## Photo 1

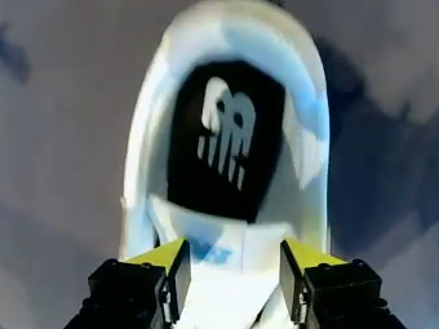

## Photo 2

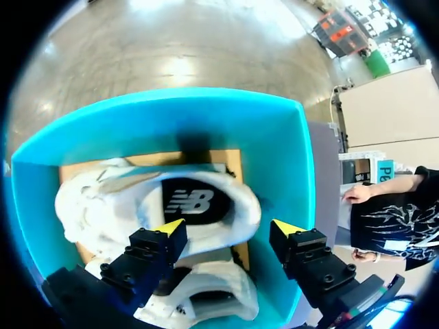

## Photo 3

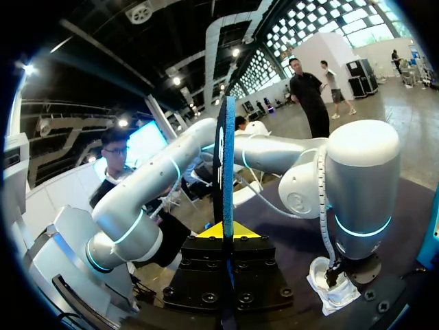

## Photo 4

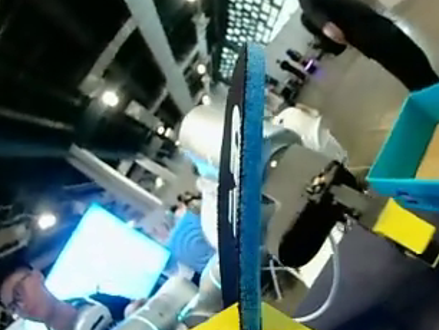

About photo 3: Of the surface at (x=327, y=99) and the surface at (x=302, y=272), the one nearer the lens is the surface at (x=302, y=272).
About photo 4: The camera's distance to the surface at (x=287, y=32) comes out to 7096 millimetres.
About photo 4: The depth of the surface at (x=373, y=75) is 3839 millimetres.
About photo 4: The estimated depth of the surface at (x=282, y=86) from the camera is 7318 millimetres.
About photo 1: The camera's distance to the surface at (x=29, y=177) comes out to 214 millimetres.
